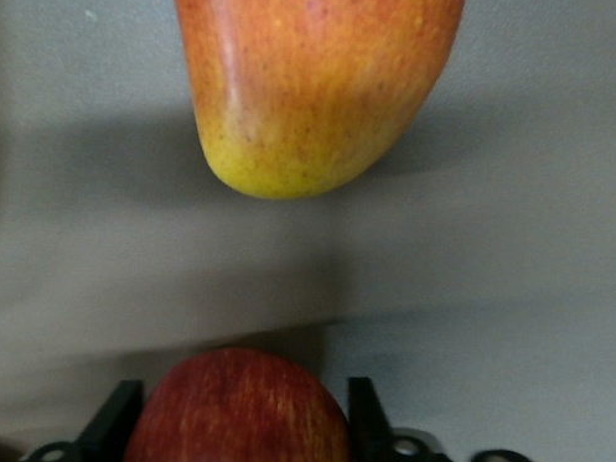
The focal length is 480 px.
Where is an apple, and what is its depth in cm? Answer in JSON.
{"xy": [241, 430], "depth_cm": 11.7}
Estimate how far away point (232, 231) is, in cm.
15.0
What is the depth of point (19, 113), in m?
0.137
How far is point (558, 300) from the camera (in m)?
0.160
